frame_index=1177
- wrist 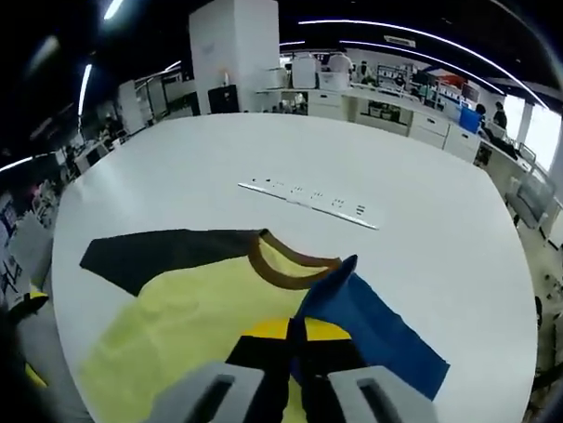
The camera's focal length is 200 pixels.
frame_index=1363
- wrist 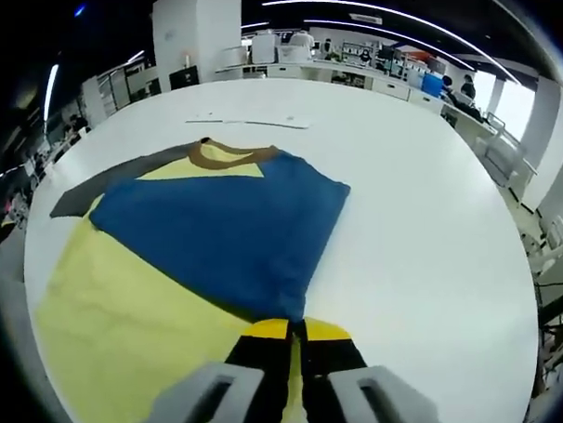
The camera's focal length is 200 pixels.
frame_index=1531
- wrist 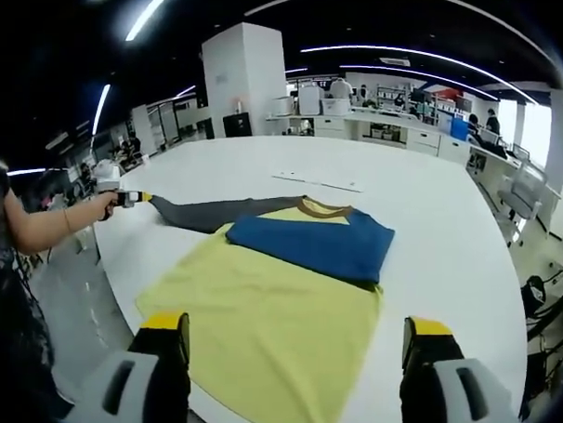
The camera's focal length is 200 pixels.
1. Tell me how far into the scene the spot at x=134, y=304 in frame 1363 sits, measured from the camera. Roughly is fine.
5 inches
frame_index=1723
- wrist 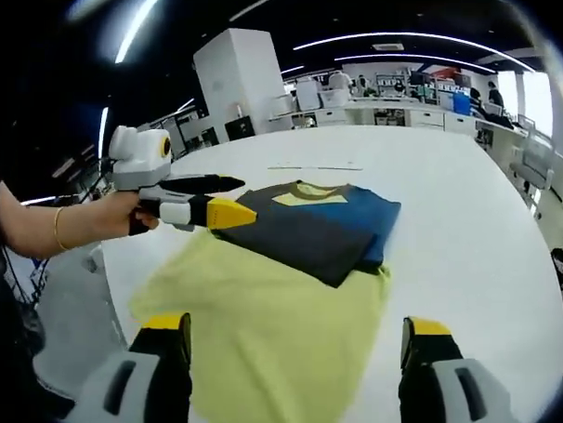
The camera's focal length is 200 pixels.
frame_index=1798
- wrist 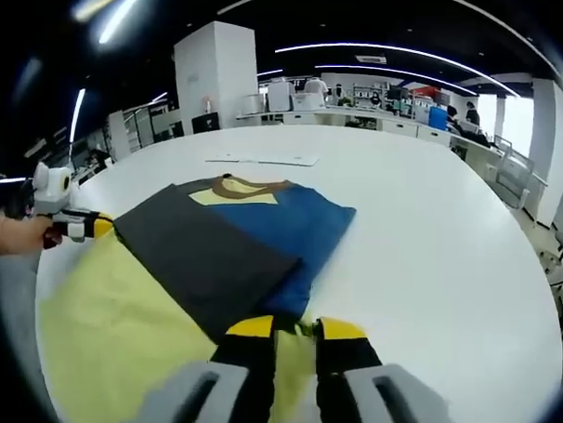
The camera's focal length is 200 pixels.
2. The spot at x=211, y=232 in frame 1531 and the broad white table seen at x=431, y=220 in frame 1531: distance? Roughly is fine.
20 inches
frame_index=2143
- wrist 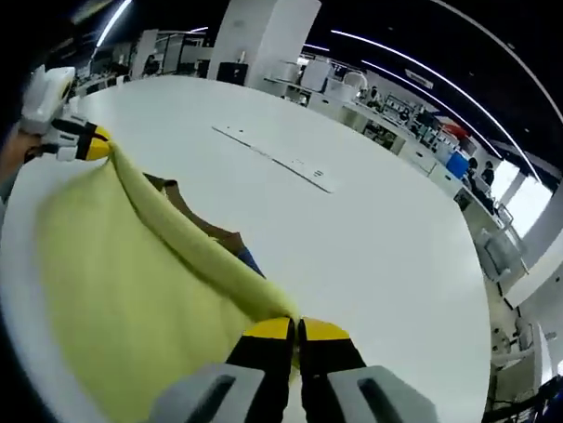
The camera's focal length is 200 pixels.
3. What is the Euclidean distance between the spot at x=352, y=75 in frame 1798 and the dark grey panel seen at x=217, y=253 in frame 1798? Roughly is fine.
283 inches
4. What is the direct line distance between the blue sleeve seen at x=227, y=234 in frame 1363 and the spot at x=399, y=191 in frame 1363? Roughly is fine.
8 inches
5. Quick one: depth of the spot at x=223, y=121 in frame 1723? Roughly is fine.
113 inches
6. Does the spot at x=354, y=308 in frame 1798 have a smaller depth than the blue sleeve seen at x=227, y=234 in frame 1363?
yes
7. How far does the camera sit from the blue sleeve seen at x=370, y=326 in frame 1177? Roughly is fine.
7 inches
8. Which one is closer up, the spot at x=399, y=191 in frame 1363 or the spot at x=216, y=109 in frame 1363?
the spot at x=399, y=191 in frame 1363
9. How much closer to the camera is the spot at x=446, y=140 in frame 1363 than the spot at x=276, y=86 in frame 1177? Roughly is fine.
70 inches
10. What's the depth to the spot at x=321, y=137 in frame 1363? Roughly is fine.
12 inches
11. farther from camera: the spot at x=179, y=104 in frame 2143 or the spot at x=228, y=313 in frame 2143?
the spot at x=179, y=104 in frame 2143
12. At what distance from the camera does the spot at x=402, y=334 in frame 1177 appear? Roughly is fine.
6 inches
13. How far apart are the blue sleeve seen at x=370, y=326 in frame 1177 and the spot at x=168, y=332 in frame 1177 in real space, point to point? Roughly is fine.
9 inches
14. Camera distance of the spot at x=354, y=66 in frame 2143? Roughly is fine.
190 inches
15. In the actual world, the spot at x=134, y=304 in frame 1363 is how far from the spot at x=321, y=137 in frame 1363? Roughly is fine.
13 inches
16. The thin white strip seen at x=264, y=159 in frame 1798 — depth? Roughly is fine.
17 inches
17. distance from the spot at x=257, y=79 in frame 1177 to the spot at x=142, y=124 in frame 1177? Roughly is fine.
177 inches
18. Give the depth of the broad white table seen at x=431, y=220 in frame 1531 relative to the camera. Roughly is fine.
14 inches
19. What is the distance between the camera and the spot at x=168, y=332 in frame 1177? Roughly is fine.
7 inches
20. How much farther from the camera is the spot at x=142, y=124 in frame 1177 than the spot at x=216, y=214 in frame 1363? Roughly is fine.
168 inches
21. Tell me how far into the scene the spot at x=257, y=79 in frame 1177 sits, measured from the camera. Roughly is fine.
92 inches
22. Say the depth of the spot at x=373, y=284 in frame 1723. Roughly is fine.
7 inches
